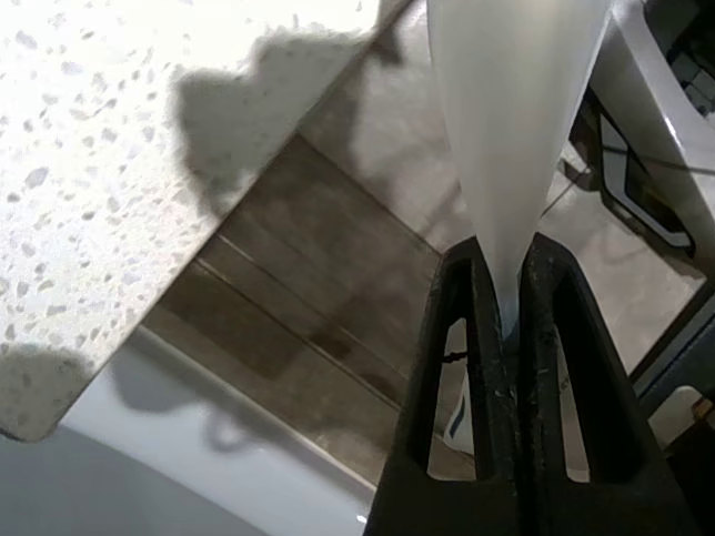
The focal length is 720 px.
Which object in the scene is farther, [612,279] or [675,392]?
[612,279]

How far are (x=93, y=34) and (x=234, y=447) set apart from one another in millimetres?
367

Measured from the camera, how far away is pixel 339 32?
0.647ft

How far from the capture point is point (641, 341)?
1.074 metres

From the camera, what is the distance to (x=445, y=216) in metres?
1.054

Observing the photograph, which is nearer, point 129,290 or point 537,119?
point 537,119

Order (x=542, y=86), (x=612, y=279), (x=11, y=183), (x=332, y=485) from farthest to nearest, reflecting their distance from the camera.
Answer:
(x=612, y=279), (x=332, y=485), (x=11, y=183), (x=542, y=86)

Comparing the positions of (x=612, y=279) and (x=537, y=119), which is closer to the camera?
(x=537, y=119)

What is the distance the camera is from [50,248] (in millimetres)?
220

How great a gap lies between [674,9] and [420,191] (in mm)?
415

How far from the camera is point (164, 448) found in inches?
20.27

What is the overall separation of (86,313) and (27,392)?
0.033 m

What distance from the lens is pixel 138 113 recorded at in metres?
0.207

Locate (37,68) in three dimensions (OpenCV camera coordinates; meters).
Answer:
(-0.084, -0.053, 0.205)

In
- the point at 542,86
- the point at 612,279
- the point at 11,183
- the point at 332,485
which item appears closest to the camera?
the point at 542,86

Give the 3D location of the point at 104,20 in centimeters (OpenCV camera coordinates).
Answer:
(-6.5, -6.5, 20.0)

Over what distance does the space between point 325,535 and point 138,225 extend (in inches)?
15.20

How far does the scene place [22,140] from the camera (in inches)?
8.31

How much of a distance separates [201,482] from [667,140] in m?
0.657

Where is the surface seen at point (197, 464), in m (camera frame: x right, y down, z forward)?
(-0.111, 0.139, 0.522)

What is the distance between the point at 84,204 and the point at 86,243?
1.1cm

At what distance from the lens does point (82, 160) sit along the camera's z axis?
21.2cm

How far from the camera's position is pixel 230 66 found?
0.661 feet
